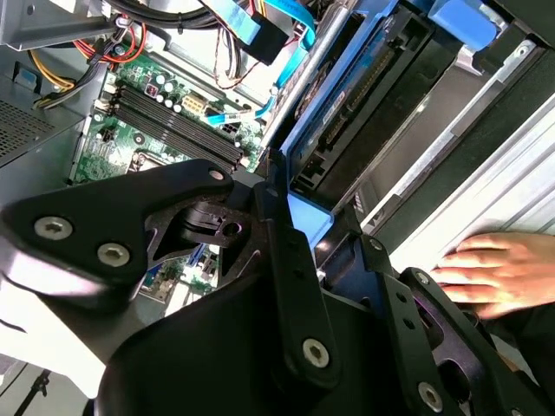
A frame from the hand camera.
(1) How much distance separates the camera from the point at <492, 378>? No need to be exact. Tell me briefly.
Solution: From the lens, the point at <492, 378> is about 84 mm away.
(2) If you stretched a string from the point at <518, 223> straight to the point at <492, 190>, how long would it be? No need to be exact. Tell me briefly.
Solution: The straight-line distance between the point at <518, 223> and the point at <492, 190> is 61 mm.
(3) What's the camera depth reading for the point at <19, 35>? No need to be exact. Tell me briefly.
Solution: The range from the camera to the point at <19, 35> is 191 mm.
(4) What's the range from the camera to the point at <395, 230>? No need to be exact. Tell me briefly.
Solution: The point at <395, 230> lies at roughly 212 mm from the camera.
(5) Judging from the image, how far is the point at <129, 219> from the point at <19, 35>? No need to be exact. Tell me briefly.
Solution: The point at <129, 219> and the point at <19, 35> are 188 mm apart.
